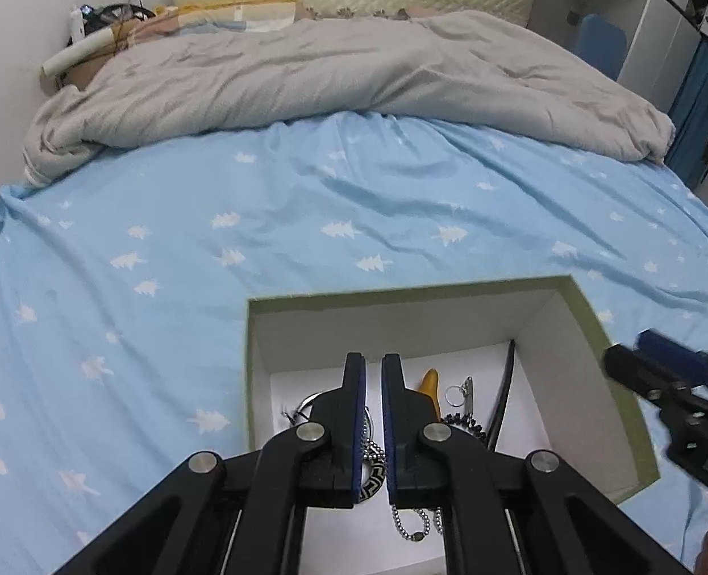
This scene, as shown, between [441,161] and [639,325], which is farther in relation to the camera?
[441,161]

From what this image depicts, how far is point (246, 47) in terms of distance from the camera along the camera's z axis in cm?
71.8

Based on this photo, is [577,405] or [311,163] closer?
[577,405]

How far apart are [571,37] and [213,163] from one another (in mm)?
2149

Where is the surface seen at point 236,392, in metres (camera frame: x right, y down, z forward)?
(-0.097, 0.087, 0.269)

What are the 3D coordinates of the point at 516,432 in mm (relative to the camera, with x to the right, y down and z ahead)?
(142, 130, 269)

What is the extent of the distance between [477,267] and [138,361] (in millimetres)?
361

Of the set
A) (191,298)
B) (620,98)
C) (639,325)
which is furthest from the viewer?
(620,98)

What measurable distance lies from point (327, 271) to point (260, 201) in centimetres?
13.2

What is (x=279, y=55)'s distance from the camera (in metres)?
0.524

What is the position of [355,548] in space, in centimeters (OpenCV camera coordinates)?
(-0.1, 19.1, 20.4)

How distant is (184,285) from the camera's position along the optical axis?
12.83 inches

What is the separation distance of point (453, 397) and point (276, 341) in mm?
159

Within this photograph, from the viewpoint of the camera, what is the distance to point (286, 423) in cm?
25.7

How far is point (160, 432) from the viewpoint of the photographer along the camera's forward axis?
236 mm

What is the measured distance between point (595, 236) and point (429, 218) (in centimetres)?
27.6

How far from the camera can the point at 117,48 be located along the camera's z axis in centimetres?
85.3

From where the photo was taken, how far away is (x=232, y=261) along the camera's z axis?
0.348 m

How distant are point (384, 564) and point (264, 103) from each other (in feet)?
1.962

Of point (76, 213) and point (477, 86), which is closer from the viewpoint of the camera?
point (76, 213)

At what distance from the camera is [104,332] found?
0.279 meters

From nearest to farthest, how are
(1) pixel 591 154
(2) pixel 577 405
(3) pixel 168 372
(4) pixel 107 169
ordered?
1. (2) pixel 577 405
2. (3) pixel 168 372
3. (4) pixel 107 169
4. (1) pixel 591 154

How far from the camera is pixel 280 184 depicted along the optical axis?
42.6 centimetres
